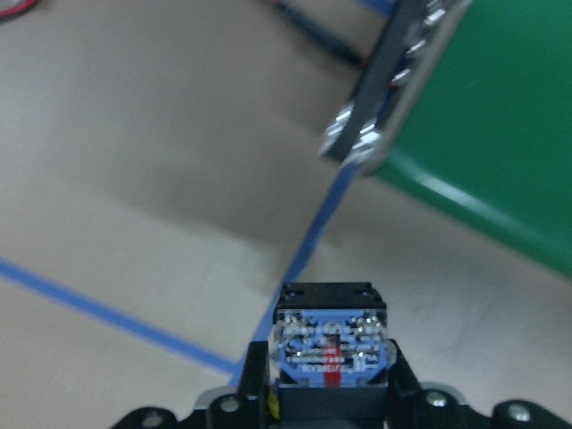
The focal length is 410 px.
From the lens, point (136, 74) is about 24.6 centimeters away.
Along the camera's viewing axis, point (267, 105) is 25.2 centimeters out.
Point (341, 259) is at a depth of 26.8 centimeters.
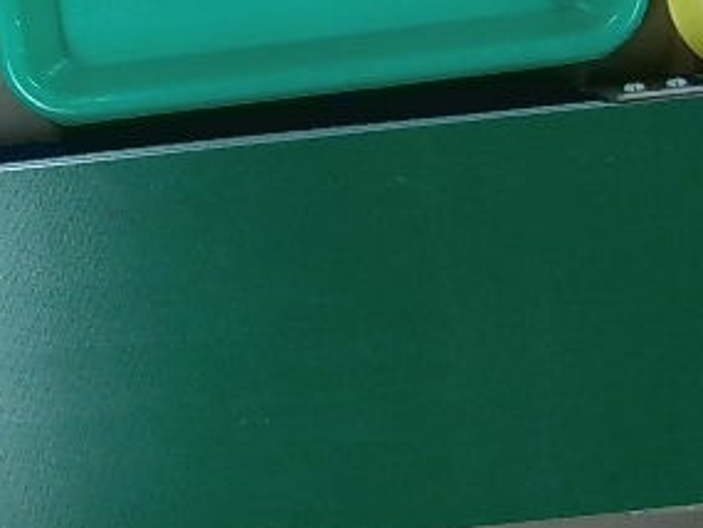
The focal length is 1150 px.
From the lens, point (30, 43) is about 43.8 centimeters away.
Along the camera's viewing axis, point (474, 349) is 41.8 centimeters out.
Point (144, 398) is at a depth of 41.9 centimeters.
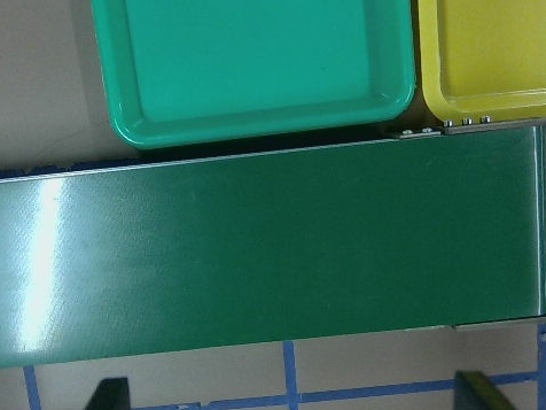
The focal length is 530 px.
From the lens, point (259, 182) is about 40.4 centimeters away.
Along the camera's viewing axis, point (39, 386) is 50.2 centimeters out.
Point (298, 66) is at a depth of 45.6 centimeters.
